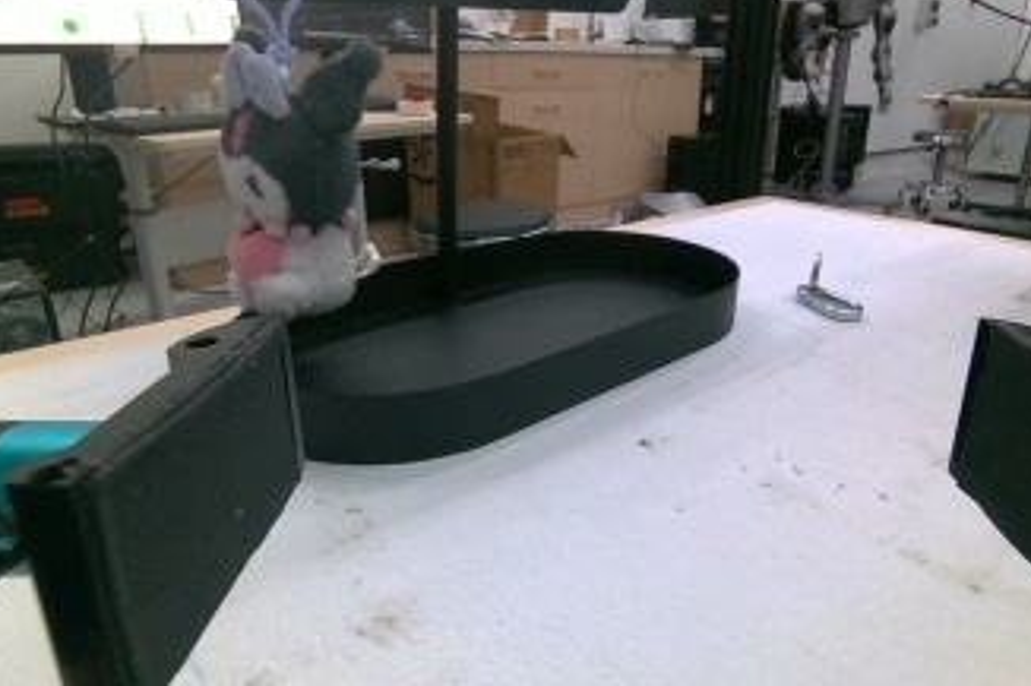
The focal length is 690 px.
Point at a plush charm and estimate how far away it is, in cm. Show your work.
Pixel: (289, 134)
Opposite edges: (222, 171), (358, 179)
Size in pixels = sqrt((358 - 222)^2 + (179 - 171)^2) = 136 px
Real size ≈ 5.6 cm
Depth = focal length * real size / size in pixels = 690 * 5.6 / 136 = 28.4 cm
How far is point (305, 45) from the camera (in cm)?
179.8
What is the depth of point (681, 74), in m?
3.465
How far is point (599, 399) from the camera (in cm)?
31.4
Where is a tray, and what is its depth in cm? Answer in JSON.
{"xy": [460, 352], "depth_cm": 36.2}
